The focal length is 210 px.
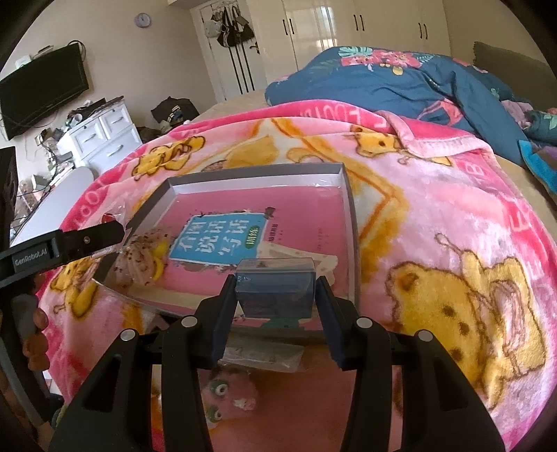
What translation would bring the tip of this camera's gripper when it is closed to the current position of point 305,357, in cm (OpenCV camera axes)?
(2.1, 6.6, 1.7)

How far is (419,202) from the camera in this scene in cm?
23.8

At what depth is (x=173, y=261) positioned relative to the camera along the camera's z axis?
0.243m

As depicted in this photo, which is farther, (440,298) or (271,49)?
(271,49)

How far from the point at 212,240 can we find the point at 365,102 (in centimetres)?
44.4

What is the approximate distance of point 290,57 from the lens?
1.891m

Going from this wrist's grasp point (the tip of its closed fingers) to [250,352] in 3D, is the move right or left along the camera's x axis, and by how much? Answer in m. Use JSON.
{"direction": "left", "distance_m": 0.020}

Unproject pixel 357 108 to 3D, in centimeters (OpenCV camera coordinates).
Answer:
(17.9, -27.0, 40.0)

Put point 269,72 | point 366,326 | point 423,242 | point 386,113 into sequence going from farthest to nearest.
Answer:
point 269,72 > point 386,113 > point 423,242 > point 366,326

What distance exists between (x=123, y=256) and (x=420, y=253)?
345mm

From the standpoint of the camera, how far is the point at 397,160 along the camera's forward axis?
1.020 feet

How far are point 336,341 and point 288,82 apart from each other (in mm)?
744

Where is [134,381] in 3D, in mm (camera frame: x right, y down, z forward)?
(-45, 48, 42)

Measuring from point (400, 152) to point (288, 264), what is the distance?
34.4 cm

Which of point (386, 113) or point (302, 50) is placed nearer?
point (386, 113)

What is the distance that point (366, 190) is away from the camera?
0.280 metres

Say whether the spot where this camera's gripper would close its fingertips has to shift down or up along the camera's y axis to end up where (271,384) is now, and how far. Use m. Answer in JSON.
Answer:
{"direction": "down", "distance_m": 0.084}

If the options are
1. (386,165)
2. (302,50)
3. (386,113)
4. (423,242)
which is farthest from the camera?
(302,50)

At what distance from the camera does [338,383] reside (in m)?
0.125

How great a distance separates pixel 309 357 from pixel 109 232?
0.186 metres

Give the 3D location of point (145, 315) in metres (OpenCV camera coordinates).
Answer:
(-0.148, 0.098, 0.194)

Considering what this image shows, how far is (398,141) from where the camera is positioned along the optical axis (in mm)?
348

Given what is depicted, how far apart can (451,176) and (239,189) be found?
0.352 meters

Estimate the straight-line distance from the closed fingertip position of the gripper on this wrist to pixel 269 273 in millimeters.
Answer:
27

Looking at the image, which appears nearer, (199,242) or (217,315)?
(217,315)

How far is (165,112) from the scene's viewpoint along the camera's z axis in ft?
5.665

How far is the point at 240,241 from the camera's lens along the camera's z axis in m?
0.248
